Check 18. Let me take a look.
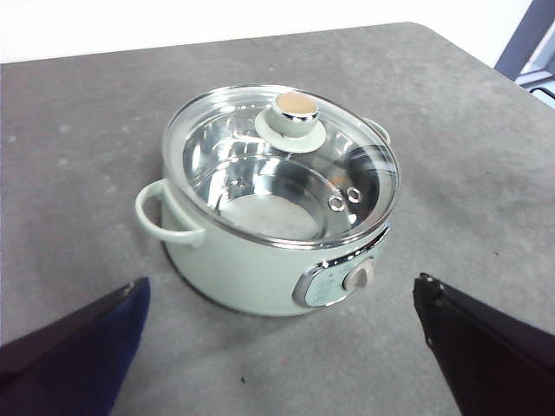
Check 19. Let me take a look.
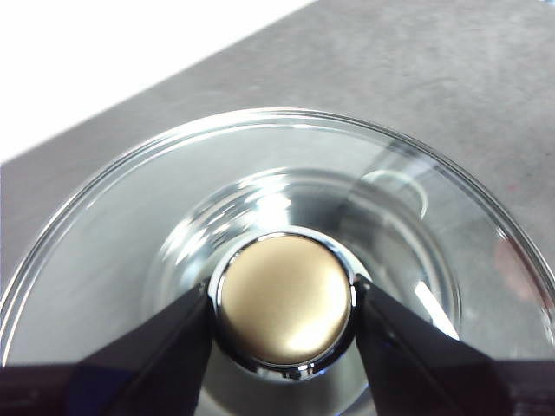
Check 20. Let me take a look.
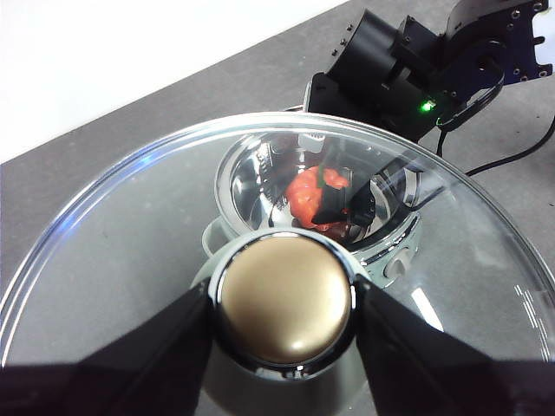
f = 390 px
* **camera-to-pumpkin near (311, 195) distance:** 0.233 metres.
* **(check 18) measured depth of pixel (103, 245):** 0.452 metres.
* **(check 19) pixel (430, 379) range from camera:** 0.075 metres.
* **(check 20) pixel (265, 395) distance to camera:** 0.117 metres.
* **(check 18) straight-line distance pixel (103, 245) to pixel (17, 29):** 0.436 metres.
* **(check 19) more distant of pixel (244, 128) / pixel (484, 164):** Pixel (484, 164).
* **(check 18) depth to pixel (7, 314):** 0.380 metres.
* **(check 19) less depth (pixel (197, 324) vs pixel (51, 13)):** Pixel (197, 324).
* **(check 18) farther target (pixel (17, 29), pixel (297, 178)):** Pixel (17, 29).
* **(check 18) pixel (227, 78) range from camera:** 0.743 metres.
